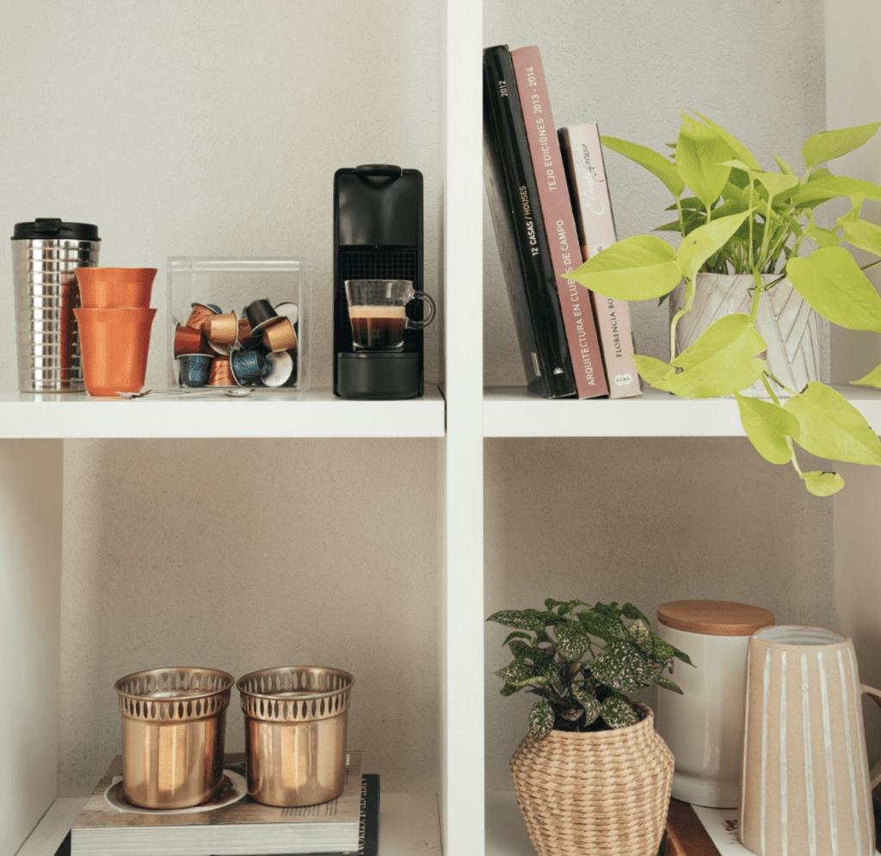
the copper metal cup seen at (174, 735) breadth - 9 cm.
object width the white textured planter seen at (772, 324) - 13 cm.
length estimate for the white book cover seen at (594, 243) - 23 cm.
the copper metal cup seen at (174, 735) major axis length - 12 cm.
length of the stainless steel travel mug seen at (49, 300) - 15 cm.
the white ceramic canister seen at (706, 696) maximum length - 19 cm.
